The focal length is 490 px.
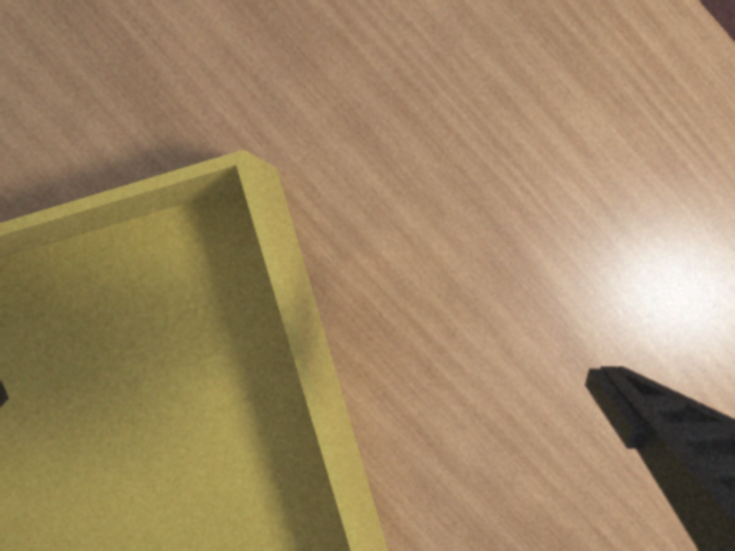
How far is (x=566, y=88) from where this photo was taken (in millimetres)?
174

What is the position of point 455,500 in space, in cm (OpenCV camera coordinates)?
(3.4, 8.7, 18.9)

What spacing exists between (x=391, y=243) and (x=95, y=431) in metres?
0.136

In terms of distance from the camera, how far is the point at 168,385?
0.616 feet

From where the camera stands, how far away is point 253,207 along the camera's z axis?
0.143 meters

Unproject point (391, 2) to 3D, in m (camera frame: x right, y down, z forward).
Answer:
(0.008, -0.097, 0.175)

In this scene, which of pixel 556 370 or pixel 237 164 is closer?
pixel 237 164

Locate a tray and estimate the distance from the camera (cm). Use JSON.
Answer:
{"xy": [172, 376], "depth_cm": 18.7}

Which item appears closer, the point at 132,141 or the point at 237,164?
the point at 237,164

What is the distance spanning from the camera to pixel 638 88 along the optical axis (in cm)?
17.3

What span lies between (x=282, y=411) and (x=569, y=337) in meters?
0.111

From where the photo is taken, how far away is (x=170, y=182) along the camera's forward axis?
0.144 m

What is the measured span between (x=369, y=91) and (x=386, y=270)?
0.065 m

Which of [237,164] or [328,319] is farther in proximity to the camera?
[328,319]

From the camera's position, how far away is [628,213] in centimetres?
17.7

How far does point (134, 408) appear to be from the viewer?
7.45 inches

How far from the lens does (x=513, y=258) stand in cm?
18.0

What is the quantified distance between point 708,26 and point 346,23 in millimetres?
126
